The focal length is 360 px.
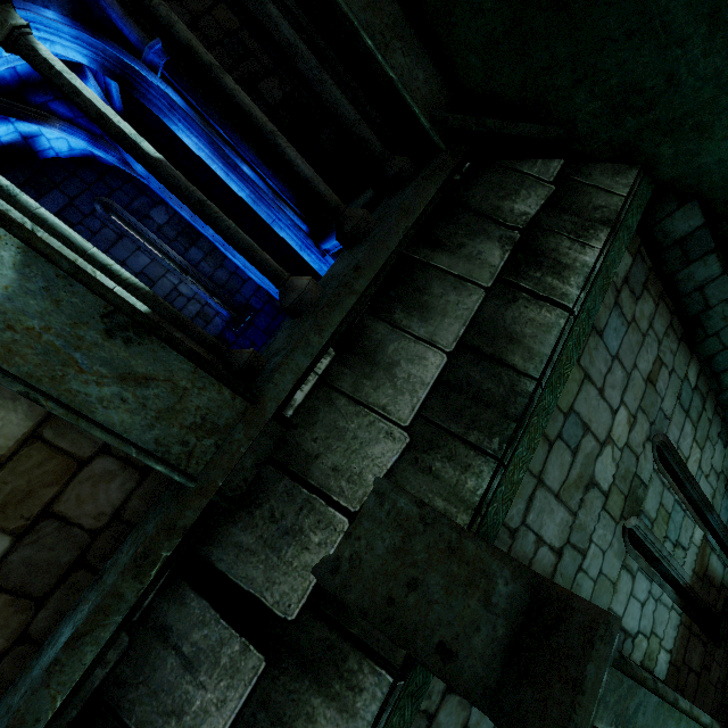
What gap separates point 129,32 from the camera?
4.37 metres

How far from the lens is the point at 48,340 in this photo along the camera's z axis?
1799 millimetres

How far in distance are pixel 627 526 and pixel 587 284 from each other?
2.44 meters

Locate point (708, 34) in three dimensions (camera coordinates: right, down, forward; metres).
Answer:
(2.28, -2.18, 2.41)

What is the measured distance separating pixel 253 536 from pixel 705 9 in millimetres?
4390

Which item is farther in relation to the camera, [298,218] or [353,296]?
[298,218]

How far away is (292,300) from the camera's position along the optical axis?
2.80 metres

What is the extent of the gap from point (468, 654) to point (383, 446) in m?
1.15

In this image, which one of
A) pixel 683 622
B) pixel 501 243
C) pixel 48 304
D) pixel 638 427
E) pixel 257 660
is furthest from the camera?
pixel 683 622

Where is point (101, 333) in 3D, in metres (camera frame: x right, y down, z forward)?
(-1.37, -0.16, 1.91)

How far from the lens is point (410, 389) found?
8.09ft

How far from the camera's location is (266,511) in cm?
222

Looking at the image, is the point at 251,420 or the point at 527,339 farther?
the point at 527,339

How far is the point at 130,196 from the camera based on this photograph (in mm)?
7445

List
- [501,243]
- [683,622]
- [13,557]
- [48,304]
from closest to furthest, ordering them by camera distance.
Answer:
[48,304] < [13,557] < [501,243] < [683,622]

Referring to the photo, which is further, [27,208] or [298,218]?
[298,218]

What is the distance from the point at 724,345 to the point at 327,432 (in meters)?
4.85

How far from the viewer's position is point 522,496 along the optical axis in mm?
2729

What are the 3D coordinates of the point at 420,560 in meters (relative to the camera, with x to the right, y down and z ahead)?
(0.32, 1.11, 2.06)

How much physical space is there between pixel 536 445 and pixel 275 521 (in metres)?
1.77

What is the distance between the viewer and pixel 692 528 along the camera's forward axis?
4312mm

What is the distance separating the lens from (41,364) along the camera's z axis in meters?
1.79

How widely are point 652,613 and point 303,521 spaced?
4.13 meters
